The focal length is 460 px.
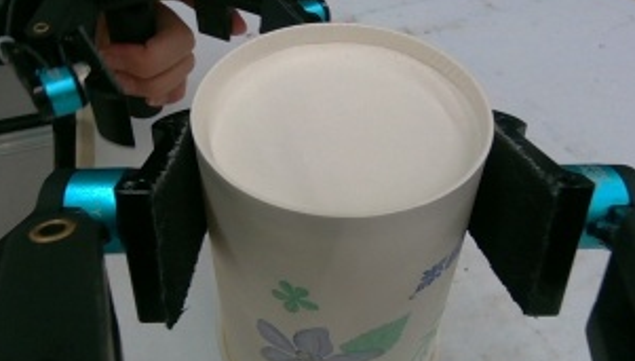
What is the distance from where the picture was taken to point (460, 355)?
0.682ft

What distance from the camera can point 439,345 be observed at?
0.694 ft

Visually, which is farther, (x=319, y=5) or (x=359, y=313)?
(x=319, y=5)

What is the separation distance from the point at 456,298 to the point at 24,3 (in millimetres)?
223

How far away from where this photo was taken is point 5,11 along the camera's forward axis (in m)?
0.152

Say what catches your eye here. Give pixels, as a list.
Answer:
- cup [340,220]

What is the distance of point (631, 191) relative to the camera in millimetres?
81

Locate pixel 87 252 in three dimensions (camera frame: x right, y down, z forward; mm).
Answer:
(-32, 10, 62)

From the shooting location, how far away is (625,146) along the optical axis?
0.988 ft

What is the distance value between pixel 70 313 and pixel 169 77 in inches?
8.32

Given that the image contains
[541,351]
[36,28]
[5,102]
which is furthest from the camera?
[5,102]

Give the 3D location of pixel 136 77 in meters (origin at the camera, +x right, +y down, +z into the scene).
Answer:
(-0.096, -0.055, 0.237)

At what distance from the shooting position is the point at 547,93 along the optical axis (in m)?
0.345

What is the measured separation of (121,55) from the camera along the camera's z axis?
22.9 cm

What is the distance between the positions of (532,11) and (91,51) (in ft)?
1.368

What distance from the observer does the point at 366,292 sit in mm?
83

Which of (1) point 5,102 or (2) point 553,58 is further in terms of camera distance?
(1) point 5,102

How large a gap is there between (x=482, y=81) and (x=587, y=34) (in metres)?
0.128
